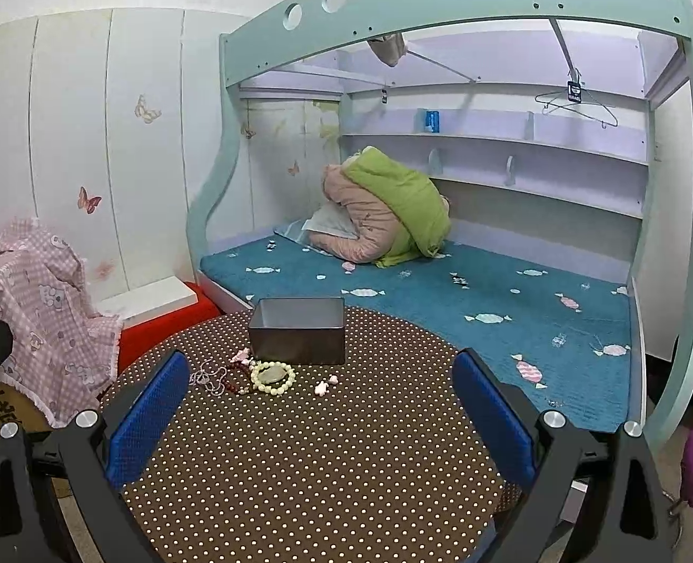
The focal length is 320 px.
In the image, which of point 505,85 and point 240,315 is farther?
point 505,85

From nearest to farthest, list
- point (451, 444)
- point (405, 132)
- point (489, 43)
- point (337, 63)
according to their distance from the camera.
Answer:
point (451, 444)
point (489, 43)
point (405, 132)
point (337, 63)

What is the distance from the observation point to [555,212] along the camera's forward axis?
1.364 metres

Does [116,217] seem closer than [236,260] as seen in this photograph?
Yes

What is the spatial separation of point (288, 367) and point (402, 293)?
2.937ft

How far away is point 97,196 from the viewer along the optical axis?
1137 mm

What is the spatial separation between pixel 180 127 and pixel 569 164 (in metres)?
1.912

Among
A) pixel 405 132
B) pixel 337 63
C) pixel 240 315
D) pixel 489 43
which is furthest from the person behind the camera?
pixel 337 63

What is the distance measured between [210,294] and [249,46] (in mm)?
1239

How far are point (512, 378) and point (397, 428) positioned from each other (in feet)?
1.936

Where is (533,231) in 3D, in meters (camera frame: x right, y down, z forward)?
(0.983, -0.241, 1.487)

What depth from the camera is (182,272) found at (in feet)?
5.218

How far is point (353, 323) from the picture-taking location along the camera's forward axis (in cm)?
59.1

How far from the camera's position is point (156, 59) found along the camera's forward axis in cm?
109.6

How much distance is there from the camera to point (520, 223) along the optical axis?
1527mm

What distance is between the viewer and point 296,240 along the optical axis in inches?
73.21

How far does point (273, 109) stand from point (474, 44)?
1.223 meters

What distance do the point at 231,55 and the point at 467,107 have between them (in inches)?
50.28

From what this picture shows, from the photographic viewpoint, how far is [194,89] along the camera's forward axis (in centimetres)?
130.6

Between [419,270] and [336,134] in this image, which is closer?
[419,270]

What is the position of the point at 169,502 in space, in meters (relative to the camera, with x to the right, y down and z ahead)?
(-0.178, 0.240, 0.246)

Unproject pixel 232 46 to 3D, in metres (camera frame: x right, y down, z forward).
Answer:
(-0.550, -1.172, 1.234)

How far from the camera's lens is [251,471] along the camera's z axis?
30.5cm
